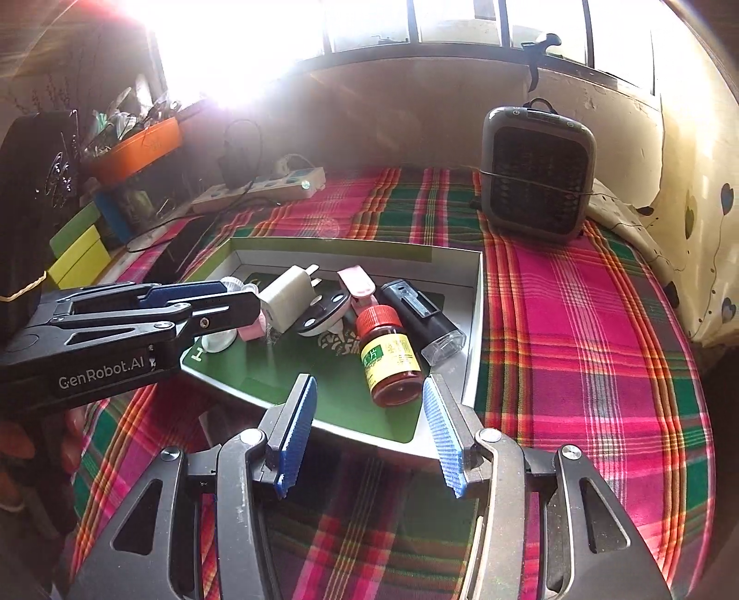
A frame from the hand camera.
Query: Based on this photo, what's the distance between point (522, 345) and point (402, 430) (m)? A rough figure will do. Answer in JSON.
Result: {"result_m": 0.10}
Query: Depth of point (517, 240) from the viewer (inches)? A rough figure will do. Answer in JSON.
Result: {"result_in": 10}
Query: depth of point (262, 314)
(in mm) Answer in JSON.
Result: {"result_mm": 204}
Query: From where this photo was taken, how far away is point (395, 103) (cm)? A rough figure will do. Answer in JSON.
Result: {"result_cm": 35}
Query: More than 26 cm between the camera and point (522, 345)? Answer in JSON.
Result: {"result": false}
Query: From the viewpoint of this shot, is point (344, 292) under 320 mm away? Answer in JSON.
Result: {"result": true}
